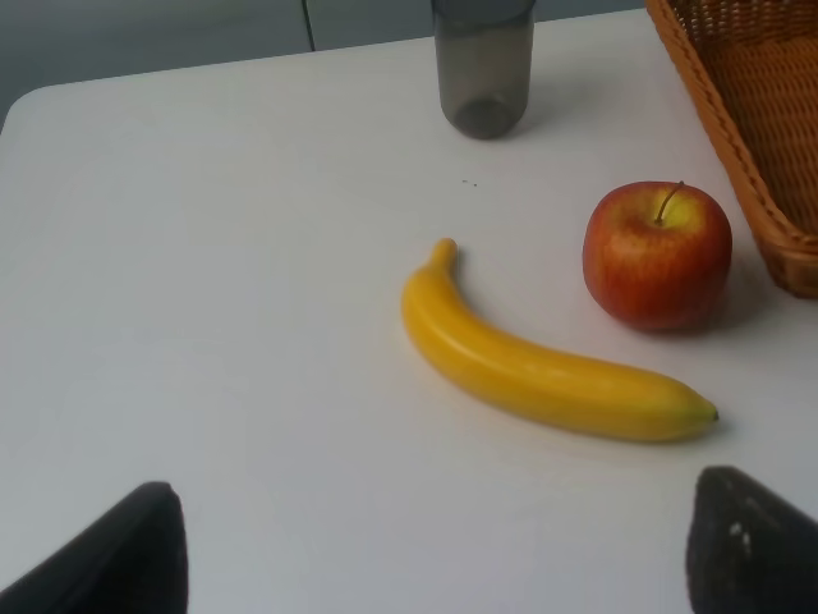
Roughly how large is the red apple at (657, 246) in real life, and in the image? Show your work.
Real span: about 8.3 cm
Edge pixels: (657, 182), (657, 331)
Span in pixels = 331 - 182 = 149 px
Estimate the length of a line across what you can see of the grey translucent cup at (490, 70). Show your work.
Real span: about 6.4 cm
Edge pixels: (437, 70), (529, 70)
Span in pixels = 529 - 437 = 92 px
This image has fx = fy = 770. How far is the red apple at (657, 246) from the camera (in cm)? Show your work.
Depth = focal length * real span / span in pixels = 770 * 8.3 / 149 = 42.9 cm
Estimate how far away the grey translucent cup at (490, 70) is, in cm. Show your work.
Depth = focal length * real span / span in pixels = 770 * 6.4 / 92 = 53.6 cm
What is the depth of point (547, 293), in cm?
47.8
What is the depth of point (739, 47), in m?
0.59
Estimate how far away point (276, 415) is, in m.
0.44
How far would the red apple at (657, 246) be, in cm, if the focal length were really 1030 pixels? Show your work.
Depth = focal length * real span / span in pixels = 1030 * 8.3 / 149 = 57.4 cm
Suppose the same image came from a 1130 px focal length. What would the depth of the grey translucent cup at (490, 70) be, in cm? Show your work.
Depth = focal length * real span / span in pixels = 1130 * 6.4 / 92 = 78.6 cm
